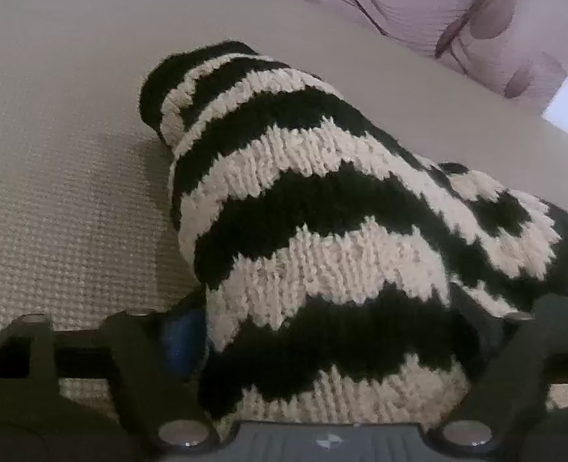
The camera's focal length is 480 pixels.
depth of point (489, 78) relative to point (32, 119), how much more
(Unit: millimetres) Answer in a sentence. -> Measured from the camera, point (489, 78) sits behind point (32, 119) by 442mm.
Checking: how far is point (274, 146) from my camera right now, in millimetres? Answer in a sentence. -> The distance from the camera to point (274, 146) is 113mm.
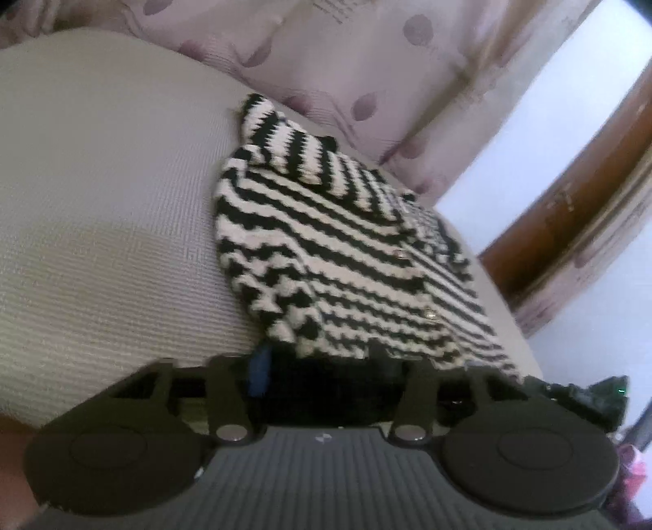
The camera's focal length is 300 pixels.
depth of point (280, 140) relative to the pale grey cushion located at (101, 211), how much more
(Unit: millimetres) Answer in a sentence. -> Measured from the camera, point (280, 140) sits behind the pale grey cushion located at (101, 211) by 190mm.
Checking: how far is the small black-and-white striped sweater located at (326, 252) from my camera right now, in millimetres? Answer in a sentence. -> The distance from the camera to the small black-and-white striped sweater located at (326, 252) is 240mm.
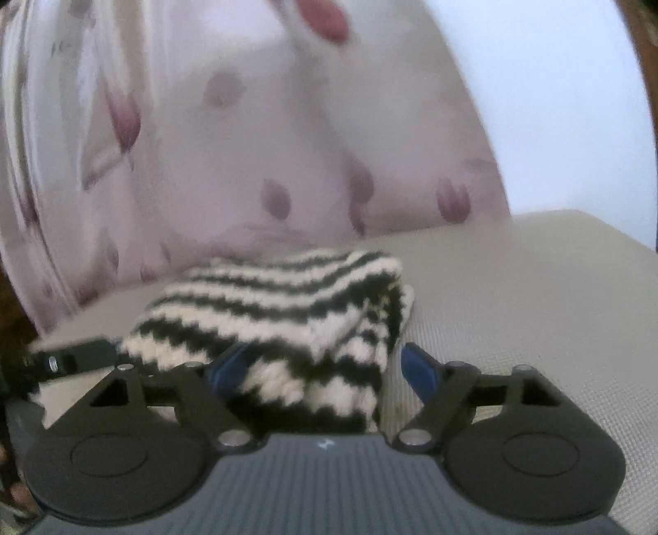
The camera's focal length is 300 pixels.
depth of point (241, 247) relative to point (496, 252), how much more
(Unit: millimetres) Answer in a sentence. -> Measured from the camera, point (241, 247) sits behind point (496, 252) by 245mm.
Checking: how far is point (434, 89) from my camera right now, in millimetres? Answer in a sentence. -> The distance from the camera to point (434, 89) is 377mm.
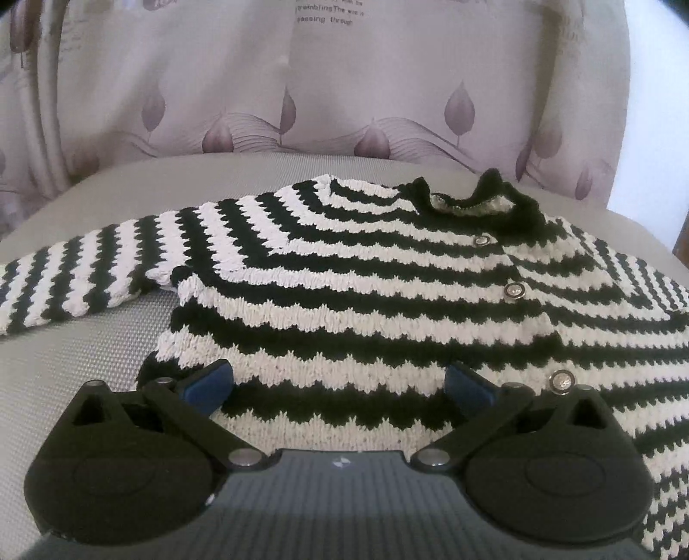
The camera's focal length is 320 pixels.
depth of the lilac leaf-print curtain located at (344, 86) relative to the black-and-white striped knit cardigan located at (366, 280), how much more
(Unit: millimetres) Answer in a sentence. -> Measured from the camera, the lilac leaf-print curtain located at (344, 86) sits behind the black-and-white striped knit cardigan located at (366, 280) by 191mm.
Checking: how far is point (363, 96) from my camera right now, in millimetres? Answer in a sentence. -> The distance from the camera to point (363, 96) is 408mm.
